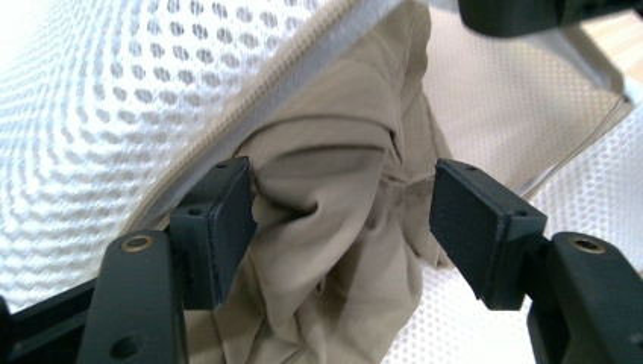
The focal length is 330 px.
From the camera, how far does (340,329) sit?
13.6 centimetres

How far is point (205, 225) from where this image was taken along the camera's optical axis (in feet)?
0.225

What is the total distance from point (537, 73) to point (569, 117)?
0.131 ft

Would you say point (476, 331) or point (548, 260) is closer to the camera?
point (548, 260)

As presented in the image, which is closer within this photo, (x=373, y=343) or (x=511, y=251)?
(x=511, y=251)

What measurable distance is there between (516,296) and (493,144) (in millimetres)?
161

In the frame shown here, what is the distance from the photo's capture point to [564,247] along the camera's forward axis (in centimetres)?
6.7

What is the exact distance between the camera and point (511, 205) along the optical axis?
7.6 cm

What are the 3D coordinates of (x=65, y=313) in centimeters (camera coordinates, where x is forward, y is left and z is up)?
(6.1, 4.8, -2.4)

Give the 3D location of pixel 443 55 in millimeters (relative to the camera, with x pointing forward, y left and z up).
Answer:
(236, -88, 92)

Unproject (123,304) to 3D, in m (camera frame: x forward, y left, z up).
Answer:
(0.053, 0.032, -0.020)

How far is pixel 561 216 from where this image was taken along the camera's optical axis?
176 mm

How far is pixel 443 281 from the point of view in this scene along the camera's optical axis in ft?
0.564

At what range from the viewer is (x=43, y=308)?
6.0cm

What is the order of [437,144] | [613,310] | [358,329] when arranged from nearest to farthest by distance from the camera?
[613,310] → [358,329] → [437,144]

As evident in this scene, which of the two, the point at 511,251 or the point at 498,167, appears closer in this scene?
the point at 511,251

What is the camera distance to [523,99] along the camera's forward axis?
0.227m

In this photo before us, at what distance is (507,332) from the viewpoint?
0.168 metres

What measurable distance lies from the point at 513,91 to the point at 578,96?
0.041 m

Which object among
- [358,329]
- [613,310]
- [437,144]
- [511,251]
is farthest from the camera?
[437,144]

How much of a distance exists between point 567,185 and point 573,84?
9.4 cm
